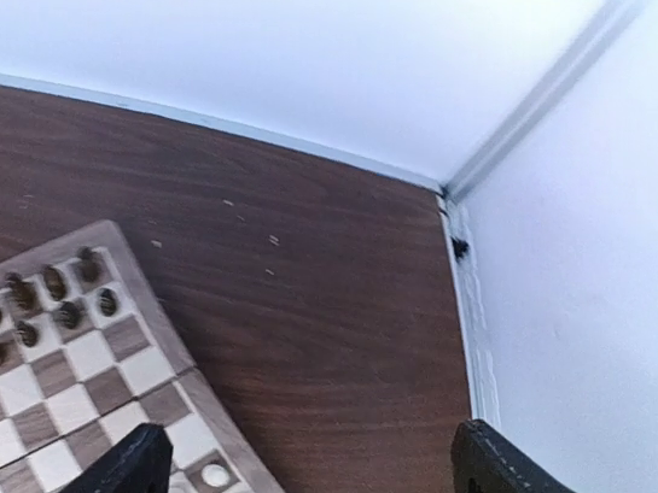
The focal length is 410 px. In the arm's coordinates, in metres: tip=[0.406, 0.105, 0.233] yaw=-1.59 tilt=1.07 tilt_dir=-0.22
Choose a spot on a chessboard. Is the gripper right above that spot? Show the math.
Chessboard: at (51, 351)
Where the gripper would land: (213, 470)
Offset right in the image ≈ -0.126 m
Offset up in the image ≈ 0.066 m
Image right, in the arm's axes = (cos(yaw), sin(yaw)) = (cos(-1.59), sin(-1.59)) = (-0.019, -1.000)
Image up, in the arm's axes = (-sin(yaw), cos(yaw)) = (1.000, -0.019)
Move = offset right × image right + offset up × image up = -0.126 × (-0.019, -1.000) + 0.066 × (1.000, -0.019) = (0.068, 0.125) m
New position = tip + move = (0.406, 0.105) + (0.068, 0.125) = (0.474, 0.230) m
Length of the move = √(0.068² + 0.125²) = 0.142 m
Lined up (within 0.02 m)? 0.142 ≥ 0.02, so no
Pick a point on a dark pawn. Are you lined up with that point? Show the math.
Dark pawn: at (51, 275)
Where the gripper would land: (213, 470)
Offset right in the image ≈ -0.142 m
Offset up in the image ≈ 0.124 m
Image right, in the arm's axes = (cos(yaw), sin(yaw)) = (cos(-1.59), sin(-1.59)) = (-0.019, -1.000)
Image up, in the arm's axes = (-sin(yaw), cos(yaw)) = (1.000, -0.019)
Move = offset right × image right + offset up × image up = -0.142 × (-0.019, -1.000) + 0.124 × (1.000, -0.019) = (0.127, 0.140) m
New position = tip + move = (0.406, 0.105) + (0.127, 0.140) = (0.533, 0.245) m
Length of the move = √(0.127² + 0.140²) = 0.189 m
Lined up (within 0.02 m)? 0.189 ≥ 0.02, so no
